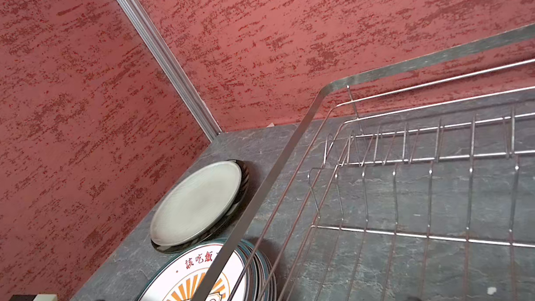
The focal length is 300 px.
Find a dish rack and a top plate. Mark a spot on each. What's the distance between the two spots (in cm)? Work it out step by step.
Dish rack: at (493, 203), depth ≈ 29.9 cm
Top plate: at (198, 199), depth ≈ 59.6 cm
Gap in the image plane ≈ 35.3 cm
Depth gap = 59.6 − 29.9 = 29.7 cm
Straight-line distance = √(gap in the image plane² + depth gap²) = √(35.3² + 29.7²) = 46.1 cm
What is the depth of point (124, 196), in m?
0.744
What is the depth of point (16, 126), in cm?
59.9
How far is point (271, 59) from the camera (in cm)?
62.9
